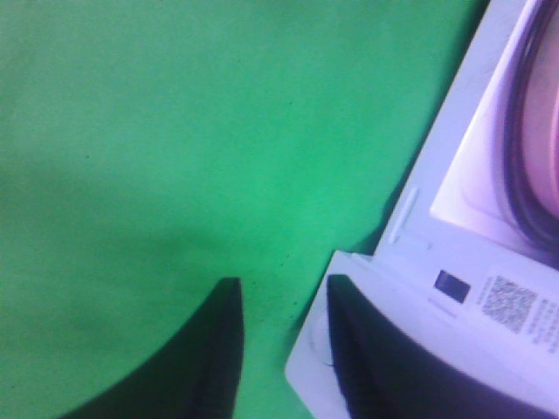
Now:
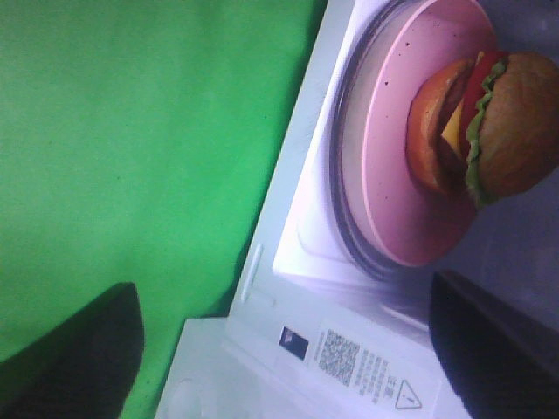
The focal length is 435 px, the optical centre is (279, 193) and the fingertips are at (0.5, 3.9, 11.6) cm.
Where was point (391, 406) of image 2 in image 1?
out of view
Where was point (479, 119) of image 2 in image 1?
out of view
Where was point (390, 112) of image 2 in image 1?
out of view
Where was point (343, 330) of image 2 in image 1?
[517, 278]
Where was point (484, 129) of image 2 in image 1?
out of view
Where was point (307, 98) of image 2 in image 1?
[488, 32]
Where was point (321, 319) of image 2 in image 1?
[488, 265]
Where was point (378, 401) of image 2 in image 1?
[555, 351]
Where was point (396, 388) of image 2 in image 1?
out of view
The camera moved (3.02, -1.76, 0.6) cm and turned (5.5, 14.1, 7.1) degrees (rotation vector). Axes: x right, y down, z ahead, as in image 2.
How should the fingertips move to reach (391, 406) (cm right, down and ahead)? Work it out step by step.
Same point in image 1: out of view, so can't triangulate
Depth ≈ 17.6 cm
Right of the camera = (x - centre x) × depth / focal length = (391 - 279) × 17.6 / 435 = 4.5 cm
Down from the camera = (y - centre y) × depth / focal length = (406 - 193) × 17.6 / 435 = 8.6 cm
From the fingertips = (right, down, depth) - fingertips = (4.5, 8.6, 17.6) - (0.5, 3.9, 11.6) = (4.0, 4.7, 6.0) cm
Between the fingers? no
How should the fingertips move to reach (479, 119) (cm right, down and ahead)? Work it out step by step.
Same point in image 1: out of view, so can't triangulate
Depth ≈ 28.8 cm
Right of the camera = (x - centre x) × depth / focal length = (479 - 279) × 28.8 / 435 = 13.2 cm
Down from the camera = (y - centre y) × depth / focal length = (119 - 193) × 28.8 / 435 = -4.9 cm
From the fingertips = (right, down, depth) - fingertips = (13.2, -4.9, 28.8) - (0.5, 3.9, 11.6) = (12.7, -8.8, 17.2) cm
Between the fingers? no
